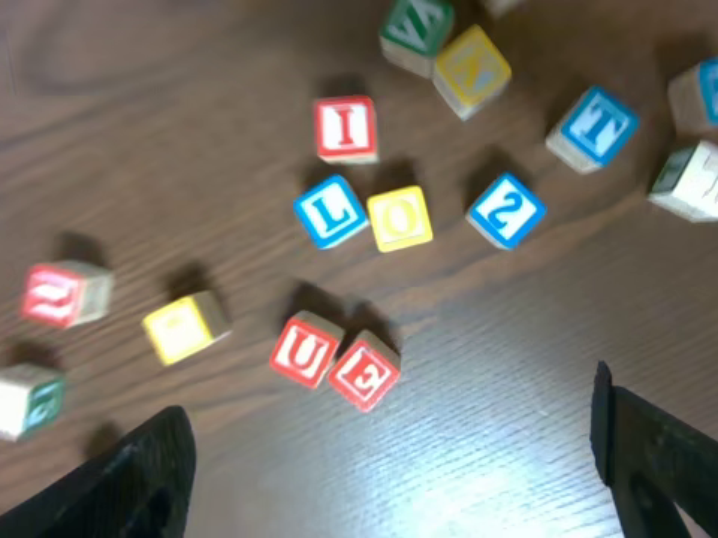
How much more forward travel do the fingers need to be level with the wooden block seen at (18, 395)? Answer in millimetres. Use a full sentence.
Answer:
The axial distance from the jaws to the wooden block seen at (18, 395) is 148 mm.
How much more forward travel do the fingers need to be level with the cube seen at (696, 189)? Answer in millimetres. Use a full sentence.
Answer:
The axial distance from the jaws to the cube seen at (696, 189) is 168 mm.
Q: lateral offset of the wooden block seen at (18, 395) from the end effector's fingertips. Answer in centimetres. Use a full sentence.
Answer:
Seen from the wrist camera, the wooden block seen at (18, 395) is offset from the fingertips by 21.2 cm to the left.
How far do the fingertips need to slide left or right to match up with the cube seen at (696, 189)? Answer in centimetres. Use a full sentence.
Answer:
The lateral shift required before the jaws line up with the cube seen at (696, 189) is 15.7 cm to the right.
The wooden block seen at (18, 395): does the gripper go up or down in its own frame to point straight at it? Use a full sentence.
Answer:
In the tool frame, pointing straight at the wooden block seen at (18, 395) requires the gripper to move down.
